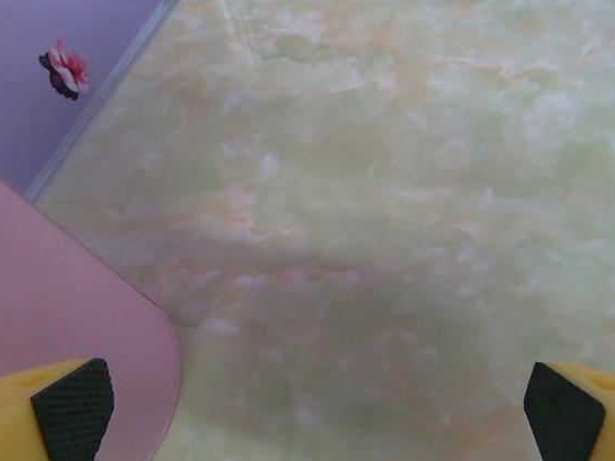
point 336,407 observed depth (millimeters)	173
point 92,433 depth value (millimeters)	90
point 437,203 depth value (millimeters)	212
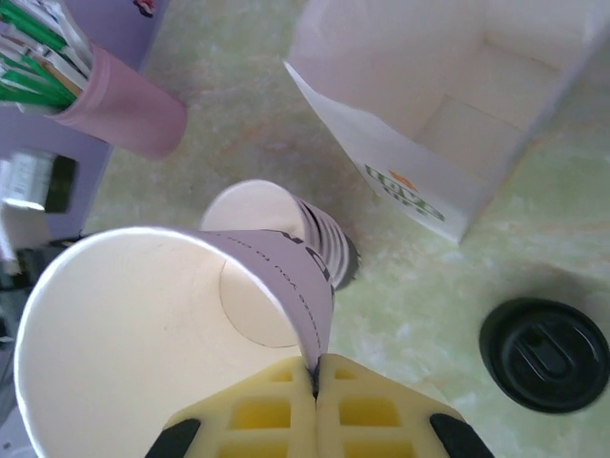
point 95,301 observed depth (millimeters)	119
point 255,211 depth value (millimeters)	277
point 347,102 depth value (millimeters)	258
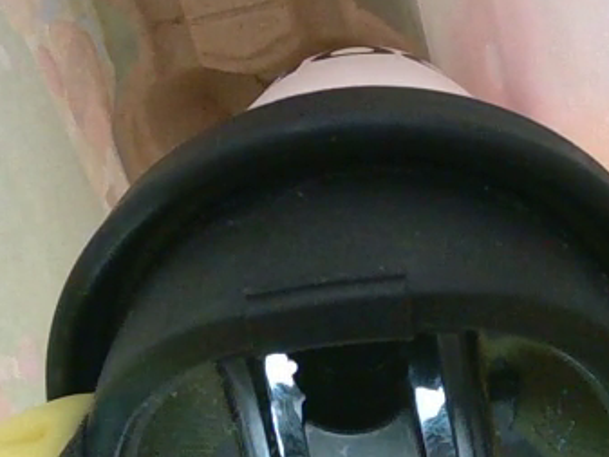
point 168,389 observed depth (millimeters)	78
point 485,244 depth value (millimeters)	75
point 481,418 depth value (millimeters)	80
